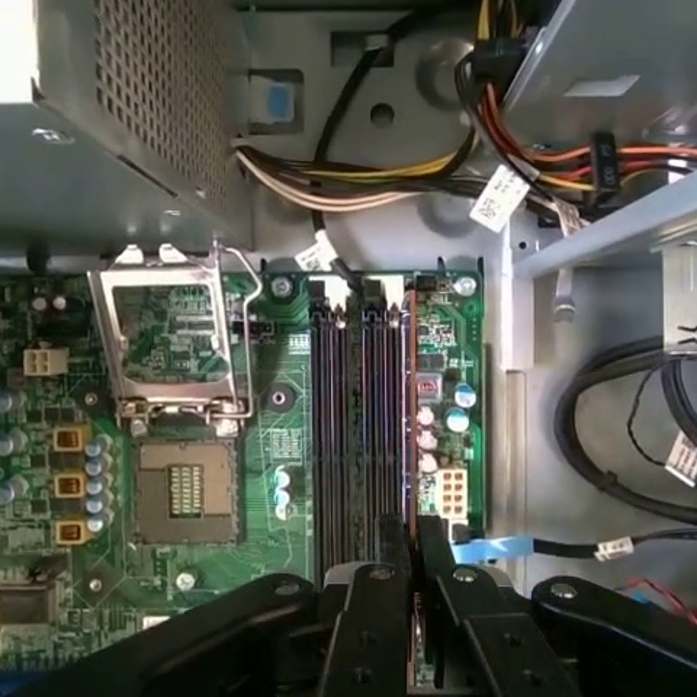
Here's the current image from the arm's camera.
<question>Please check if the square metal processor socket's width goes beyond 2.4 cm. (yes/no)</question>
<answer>yes</answer>
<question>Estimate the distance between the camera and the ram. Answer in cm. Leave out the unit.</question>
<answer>21.9</answer>
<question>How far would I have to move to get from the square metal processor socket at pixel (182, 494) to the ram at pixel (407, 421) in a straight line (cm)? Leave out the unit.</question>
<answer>9.4</answer>
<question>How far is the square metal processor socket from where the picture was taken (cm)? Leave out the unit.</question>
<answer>22.7</answer>
